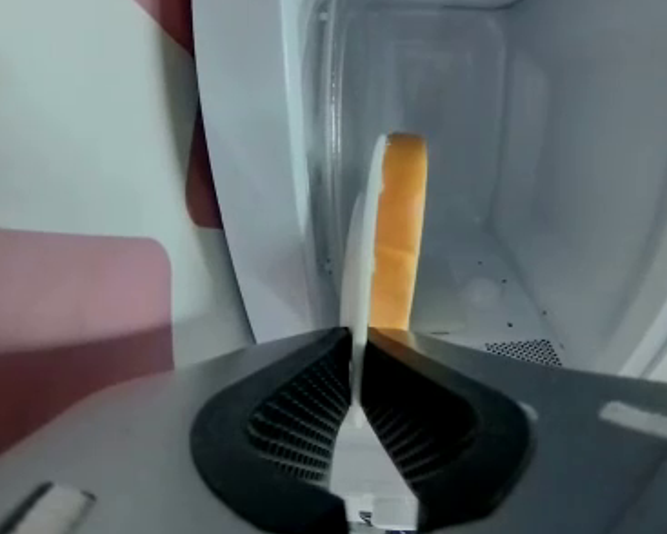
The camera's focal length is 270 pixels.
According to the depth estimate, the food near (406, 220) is 11.5 centimeters from the camera.
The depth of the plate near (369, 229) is 11.2 centimeters.
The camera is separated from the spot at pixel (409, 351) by 9.2 centimeters.
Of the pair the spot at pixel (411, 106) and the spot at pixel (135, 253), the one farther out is the spot at pixel (411, 106).
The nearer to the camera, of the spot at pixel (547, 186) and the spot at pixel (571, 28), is the spot at pixel (571, 28).
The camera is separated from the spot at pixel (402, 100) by 27.1 centimeters.
